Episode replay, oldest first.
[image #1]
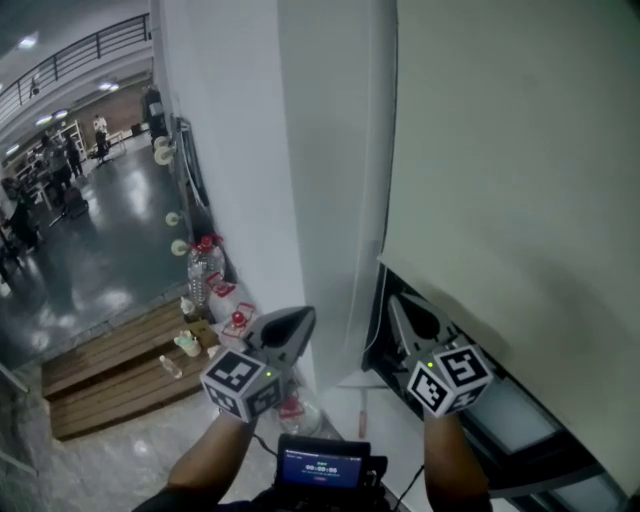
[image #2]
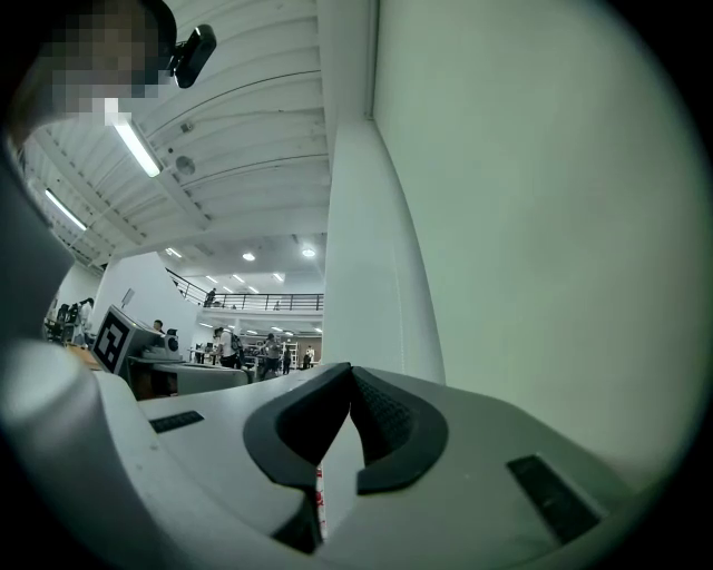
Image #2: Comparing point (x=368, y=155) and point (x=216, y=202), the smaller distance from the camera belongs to point (x=368, y=155).
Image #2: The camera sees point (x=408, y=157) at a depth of 362 mm.
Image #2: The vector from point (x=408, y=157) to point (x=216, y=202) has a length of 2157 mm.
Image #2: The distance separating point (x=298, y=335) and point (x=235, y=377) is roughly 3738 mm.
